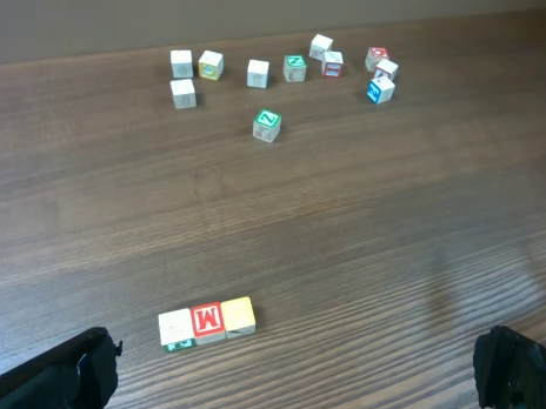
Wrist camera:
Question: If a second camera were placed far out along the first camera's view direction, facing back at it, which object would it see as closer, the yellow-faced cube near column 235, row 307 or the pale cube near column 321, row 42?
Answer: the pale cube

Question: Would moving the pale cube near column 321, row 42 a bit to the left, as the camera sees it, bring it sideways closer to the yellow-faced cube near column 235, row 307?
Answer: yes

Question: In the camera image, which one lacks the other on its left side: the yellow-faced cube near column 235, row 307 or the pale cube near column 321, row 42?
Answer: the yellow-faced cube

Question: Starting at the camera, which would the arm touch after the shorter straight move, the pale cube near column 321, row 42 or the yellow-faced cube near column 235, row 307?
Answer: the yellow-faced cube

